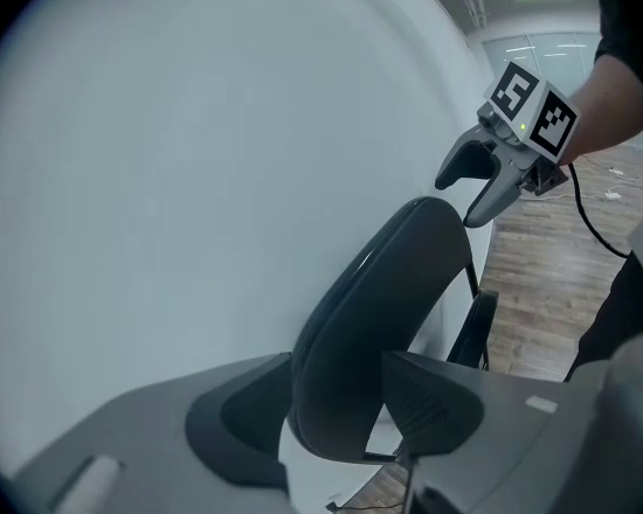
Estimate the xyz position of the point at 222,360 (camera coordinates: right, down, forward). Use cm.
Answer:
(-8.6, 8.6, 12.7)

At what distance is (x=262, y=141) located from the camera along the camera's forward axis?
13.5 cm

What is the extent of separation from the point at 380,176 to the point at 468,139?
15.3 centimetres

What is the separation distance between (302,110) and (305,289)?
0.180m

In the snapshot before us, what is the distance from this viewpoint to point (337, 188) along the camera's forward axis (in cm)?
18.3

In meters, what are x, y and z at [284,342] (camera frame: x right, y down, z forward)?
(-0.037, 0.083, 0.159)

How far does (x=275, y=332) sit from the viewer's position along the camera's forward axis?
15.4 centimetres

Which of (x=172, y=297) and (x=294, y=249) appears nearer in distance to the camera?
(x=172, y=297)

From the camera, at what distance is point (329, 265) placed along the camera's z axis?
0.588 feet

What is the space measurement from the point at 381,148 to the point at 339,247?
15.7cm

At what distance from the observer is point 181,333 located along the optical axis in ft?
0.359

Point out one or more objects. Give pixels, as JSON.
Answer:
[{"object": "backrest", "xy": [354, 323]}]

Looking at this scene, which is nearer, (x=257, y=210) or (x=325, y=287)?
(x=257, y=210)

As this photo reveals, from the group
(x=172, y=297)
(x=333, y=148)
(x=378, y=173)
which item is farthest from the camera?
(x=378, y=173)

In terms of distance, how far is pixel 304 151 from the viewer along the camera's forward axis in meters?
0.157

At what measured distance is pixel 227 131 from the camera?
0.118 metres

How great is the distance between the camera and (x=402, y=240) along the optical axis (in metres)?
0.161
